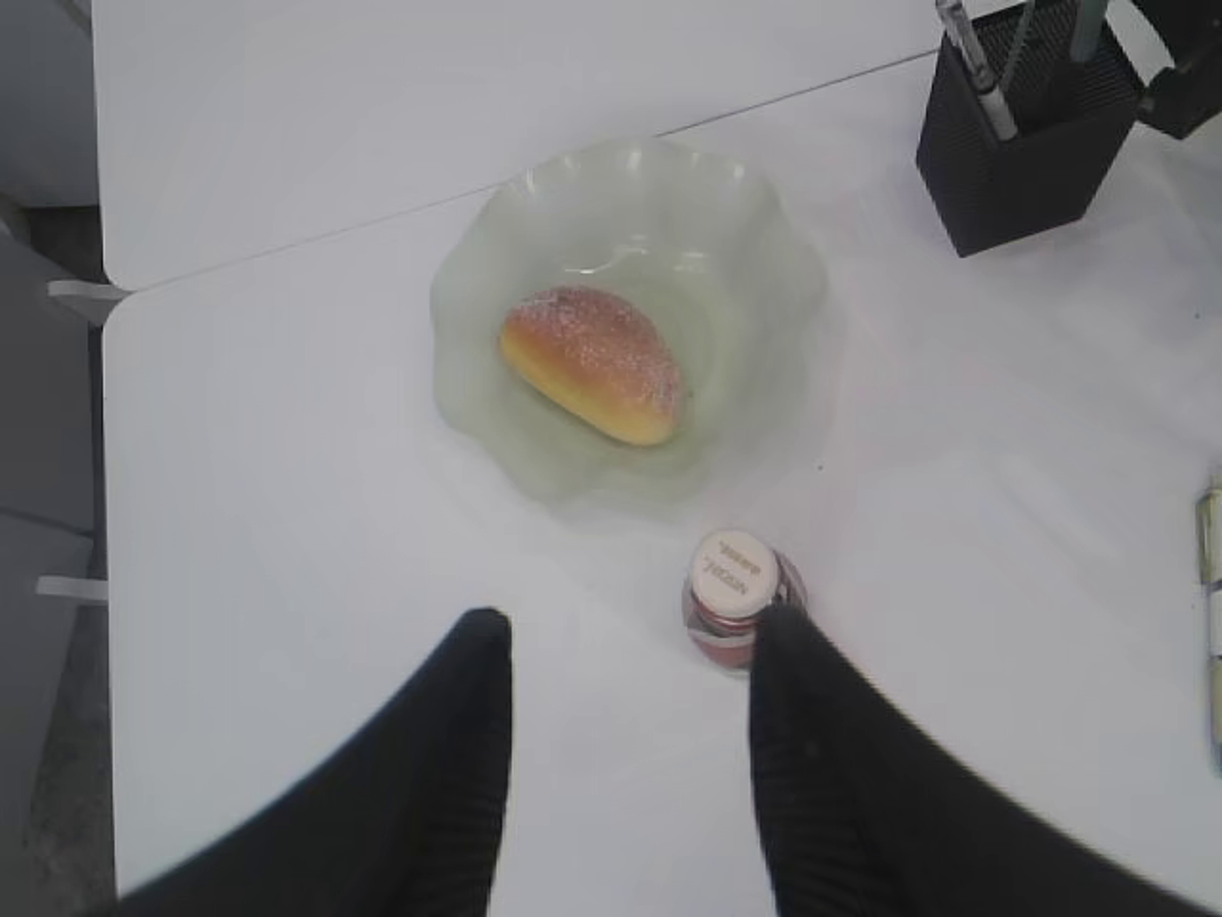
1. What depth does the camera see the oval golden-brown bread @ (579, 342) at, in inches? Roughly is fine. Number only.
19
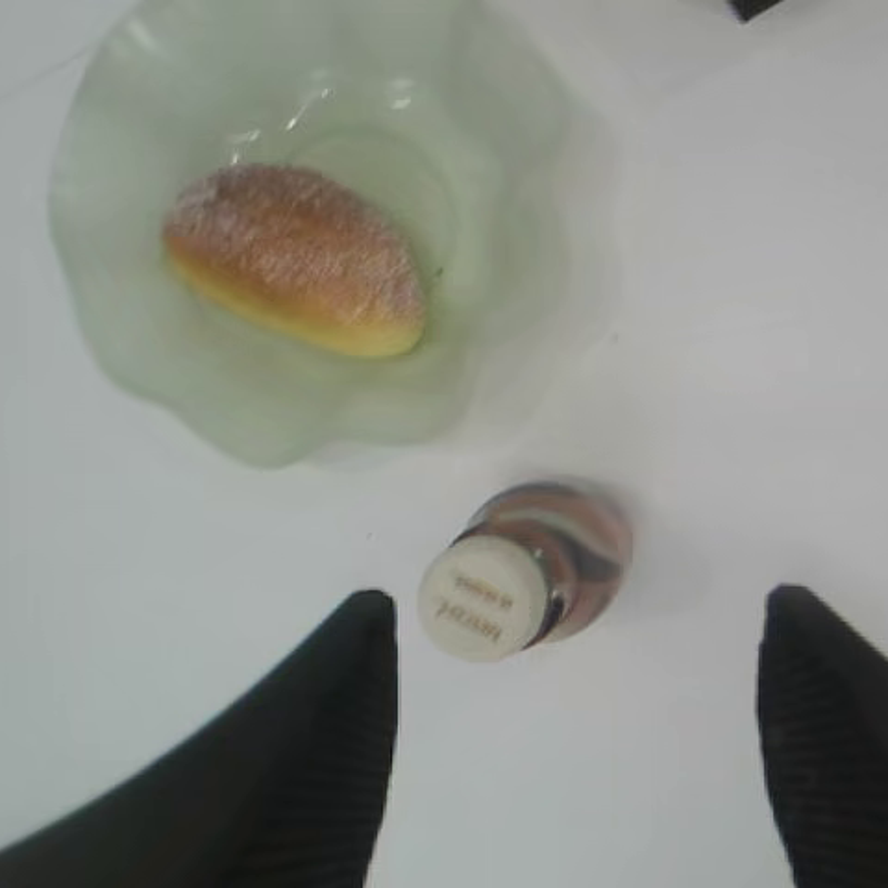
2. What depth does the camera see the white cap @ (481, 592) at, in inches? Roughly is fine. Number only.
9
